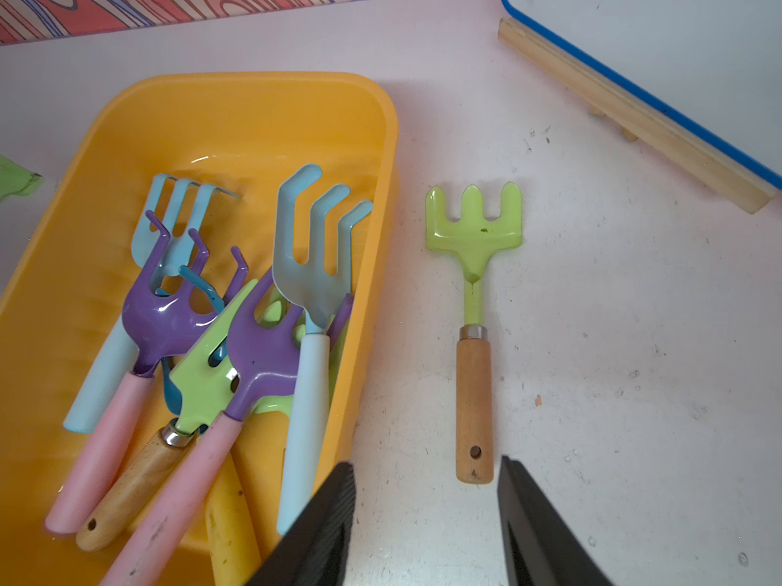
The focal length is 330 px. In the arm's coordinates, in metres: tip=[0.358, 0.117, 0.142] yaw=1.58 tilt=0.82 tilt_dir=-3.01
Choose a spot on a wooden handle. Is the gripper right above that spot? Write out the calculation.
Wooden handle: at (474, 355)
Spot straight below the gripper: (457, 448)
Error right in the image: about 0.012 m
Error up in the image: about 0.051 m
Image right, in the arm's axes = (cos(yaw), sin(yaw)) = (cos(1.58), sin(1.58)) = (-0.009, 1.000)
Image up, in the arm's axes = (-sin(yaw), cos(yaw)) = (-1.000, -0.009)
Move = error right * image right + error up * image up = 0.012 * (-0.009, 1.000) + 0.051 * (-1.000, -0.009) = (-0.051, 0.012) m
New position = tip + move = (0.358, 0.117) + (-0.051, 0.012) = (0.307, 0.129) m
Length of the move = sqrt((-0.051)^2 + 0.012^2) = 0.052 m
Lined up (within 0.02 m)? 0.052 >= 0.02, so no
